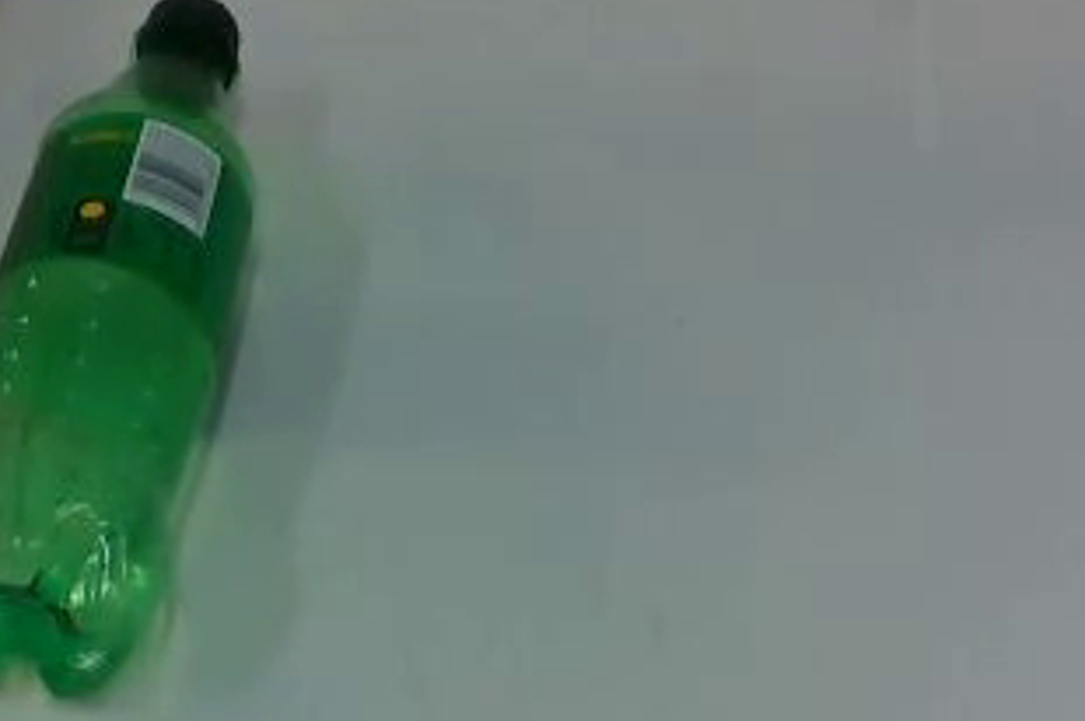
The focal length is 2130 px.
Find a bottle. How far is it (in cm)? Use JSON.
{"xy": [40, 516], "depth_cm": 48.3}
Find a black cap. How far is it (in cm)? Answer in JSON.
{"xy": [187, 26], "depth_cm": 62.4}
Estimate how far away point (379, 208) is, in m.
0.626
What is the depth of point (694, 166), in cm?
63.2
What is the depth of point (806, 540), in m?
0.534
